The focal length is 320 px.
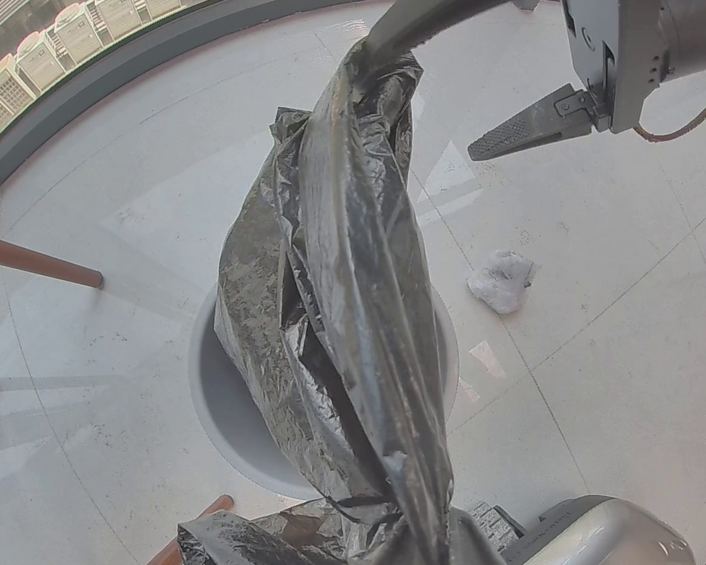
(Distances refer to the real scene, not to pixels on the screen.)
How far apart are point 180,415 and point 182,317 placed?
0.15m

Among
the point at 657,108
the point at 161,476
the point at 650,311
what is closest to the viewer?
the point at 161,476

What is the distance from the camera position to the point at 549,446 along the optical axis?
0.47m

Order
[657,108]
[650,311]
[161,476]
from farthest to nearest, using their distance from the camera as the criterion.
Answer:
[657,108], [650,311], [161,476]

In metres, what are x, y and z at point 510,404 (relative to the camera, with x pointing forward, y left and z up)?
(0.487, -0.277, -0.213)

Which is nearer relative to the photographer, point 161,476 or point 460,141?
point 161,476

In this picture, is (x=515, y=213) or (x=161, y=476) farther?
(x=515, y=213)

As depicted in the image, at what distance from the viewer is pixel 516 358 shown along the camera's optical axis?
1.667 ft

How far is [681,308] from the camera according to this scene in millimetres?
567

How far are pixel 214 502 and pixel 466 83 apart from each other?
37.12 inches

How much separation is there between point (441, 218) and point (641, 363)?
582 millimetres

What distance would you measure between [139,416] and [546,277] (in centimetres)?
76.6

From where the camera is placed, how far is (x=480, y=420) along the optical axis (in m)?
0.48

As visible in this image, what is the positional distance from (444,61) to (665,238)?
2.421ft

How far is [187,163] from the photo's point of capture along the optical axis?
0.55m

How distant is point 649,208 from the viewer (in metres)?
0.63

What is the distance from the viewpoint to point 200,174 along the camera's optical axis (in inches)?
21.65

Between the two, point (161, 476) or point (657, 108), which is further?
point (657, 108)

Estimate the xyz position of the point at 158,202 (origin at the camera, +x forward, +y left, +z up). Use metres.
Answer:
(0.534, 0.341, 0.147)

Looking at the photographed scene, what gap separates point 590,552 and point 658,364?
56.9cm

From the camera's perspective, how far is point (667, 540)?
0.713 feet

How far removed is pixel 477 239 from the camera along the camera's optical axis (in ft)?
1.82

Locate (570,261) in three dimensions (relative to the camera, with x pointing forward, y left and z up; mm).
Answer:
(563, -442, 60)
